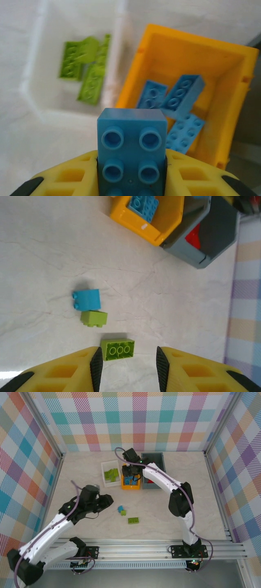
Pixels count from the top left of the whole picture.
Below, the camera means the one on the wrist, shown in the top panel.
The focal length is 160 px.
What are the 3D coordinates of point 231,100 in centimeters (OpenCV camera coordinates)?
(10.3, 0.2, 15.9)

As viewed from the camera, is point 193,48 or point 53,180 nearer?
point 53,180

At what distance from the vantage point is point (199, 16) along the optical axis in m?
0.254

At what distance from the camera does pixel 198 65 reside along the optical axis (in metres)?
0.218

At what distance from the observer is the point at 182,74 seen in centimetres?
23.0

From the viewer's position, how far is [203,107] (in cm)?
22.9

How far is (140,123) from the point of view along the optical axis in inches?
2.73

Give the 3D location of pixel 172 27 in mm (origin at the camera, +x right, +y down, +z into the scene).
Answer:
(72, -114, 259)

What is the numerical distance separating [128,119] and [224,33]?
0.829 ft

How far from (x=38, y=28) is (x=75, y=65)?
0.070 meters

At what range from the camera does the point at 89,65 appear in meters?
0.261

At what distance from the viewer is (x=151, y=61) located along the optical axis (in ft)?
0.768

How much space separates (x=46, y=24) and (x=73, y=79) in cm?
8.3

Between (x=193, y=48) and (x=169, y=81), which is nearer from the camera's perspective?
(x=193, y=48)

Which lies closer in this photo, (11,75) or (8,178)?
(8,178)

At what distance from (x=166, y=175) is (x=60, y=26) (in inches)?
10.05

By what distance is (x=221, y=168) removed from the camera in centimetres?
14.9
